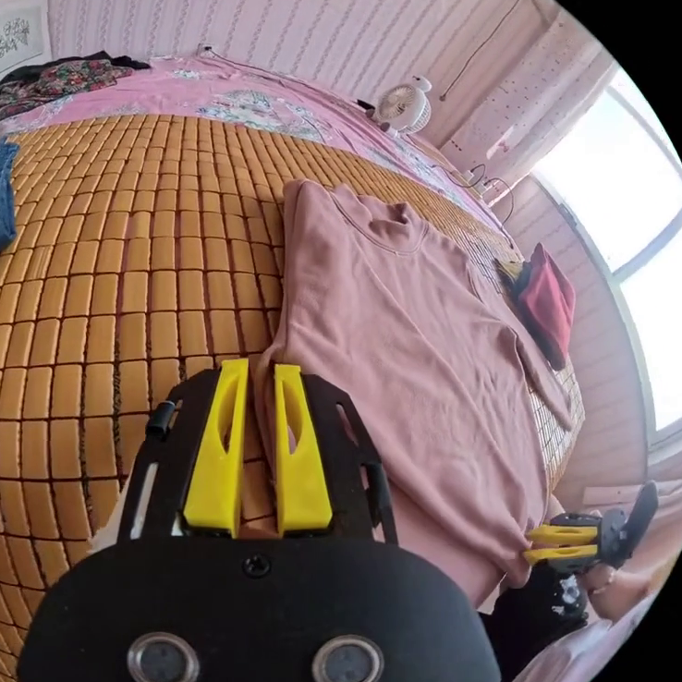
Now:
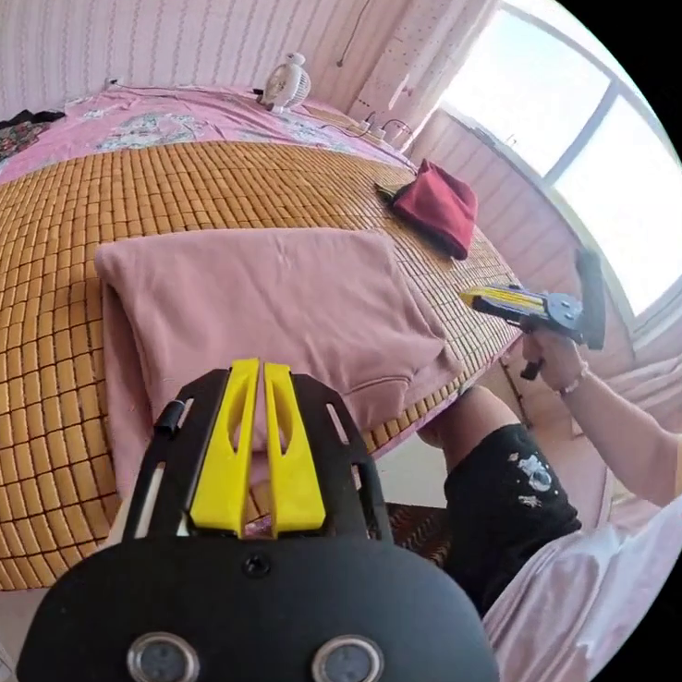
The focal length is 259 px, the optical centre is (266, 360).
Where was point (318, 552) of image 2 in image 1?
on the gripper
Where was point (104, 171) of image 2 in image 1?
[218, 145]
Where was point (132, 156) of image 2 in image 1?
[253, 138]
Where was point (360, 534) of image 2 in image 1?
on the gripper
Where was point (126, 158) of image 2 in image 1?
[245, 137]
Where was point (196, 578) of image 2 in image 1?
on the gripper
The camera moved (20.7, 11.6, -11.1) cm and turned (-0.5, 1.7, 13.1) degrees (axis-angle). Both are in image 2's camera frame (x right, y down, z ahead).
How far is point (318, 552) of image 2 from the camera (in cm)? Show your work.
Match in image 1: it moves with the camera, so can't triangulate
Estimated depth ≈ 4.8 cm
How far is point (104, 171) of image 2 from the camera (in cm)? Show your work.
Match in image 1: (218, 145)
Lens distortion: too large to triangulate
Estimated depth ≈ 42.4 cm
